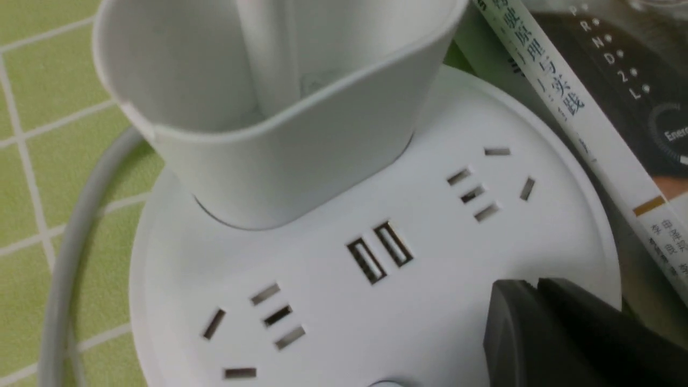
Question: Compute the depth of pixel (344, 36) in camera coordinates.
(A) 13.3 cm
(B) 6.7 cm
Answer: A

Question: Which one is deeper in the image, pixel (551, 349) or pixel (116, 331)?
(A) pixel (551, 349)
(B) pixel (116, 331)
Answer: B

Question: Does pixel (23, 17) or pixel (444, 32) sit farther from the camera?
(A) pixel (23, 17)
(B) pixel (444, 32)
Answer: A

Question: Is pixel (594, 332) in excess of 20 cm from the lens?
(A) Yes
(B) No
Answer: B

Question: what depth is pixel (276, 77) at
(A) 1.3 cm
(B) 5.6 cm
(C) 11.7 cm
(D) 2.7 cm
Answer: C

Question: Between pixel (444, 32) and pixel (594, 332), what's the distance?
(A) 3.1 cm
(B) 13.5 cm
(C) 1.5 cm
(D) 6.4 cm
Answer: D

